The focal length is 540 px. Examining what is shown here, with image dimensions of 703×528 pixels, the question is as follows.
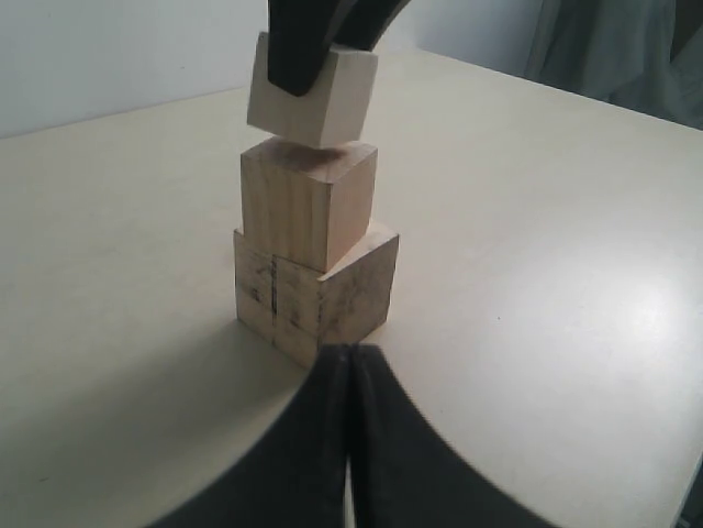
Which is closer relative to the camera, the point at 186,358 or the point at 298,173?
the point at 298,173

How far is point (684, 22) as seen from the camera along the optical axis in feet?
5.70

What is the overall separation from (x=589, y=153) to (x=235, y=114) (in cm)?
46.9

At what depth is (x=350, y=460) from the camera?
10.2 cm

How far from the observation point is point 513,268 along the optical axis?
479mm

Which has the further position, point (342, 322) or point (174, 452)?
point (342, 322)

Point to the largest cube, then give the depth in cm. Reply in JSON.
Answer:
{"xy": [319, 298], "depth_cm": 32.6}

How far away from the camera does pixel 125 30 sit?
66.9 cm

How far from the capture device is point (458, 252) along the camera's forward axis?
0.49 m

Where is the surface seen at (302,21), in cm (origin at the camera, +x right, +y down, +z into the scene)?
(-2.0, -9.2, 23.0)

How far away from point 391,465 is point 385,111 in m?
0.74

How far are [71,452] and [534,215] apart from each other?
0.45 metres

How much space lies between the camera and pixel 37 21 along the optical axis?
1.959 ft

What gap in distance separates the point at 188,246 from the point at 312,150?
0.678ft

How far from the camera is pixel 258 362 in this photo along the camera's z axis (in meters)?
0.37

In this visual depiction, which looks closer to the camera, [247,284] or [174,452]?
[174,452]

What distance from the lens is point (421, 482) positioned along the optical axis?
6.8 centimetres

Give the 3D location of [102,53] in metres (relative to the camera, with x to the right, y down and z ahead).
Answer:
(-0.299, -0.225, 0.661)
